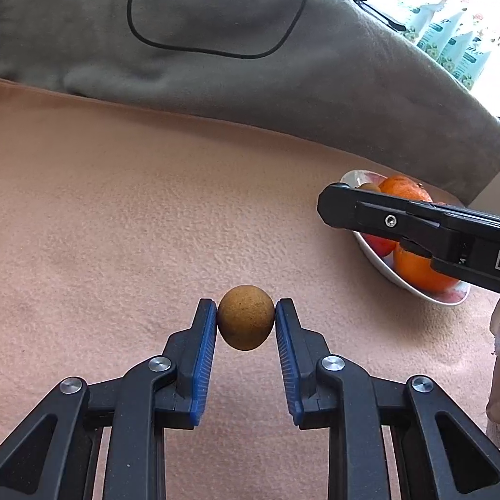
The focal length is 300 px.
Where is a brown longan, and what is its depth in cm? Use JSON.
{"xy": [246, 317], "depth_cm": 11.5}
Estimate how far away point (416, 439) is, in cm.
5.0
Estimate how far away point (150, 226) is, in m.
0.201
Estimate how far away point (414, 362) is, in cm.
18.8
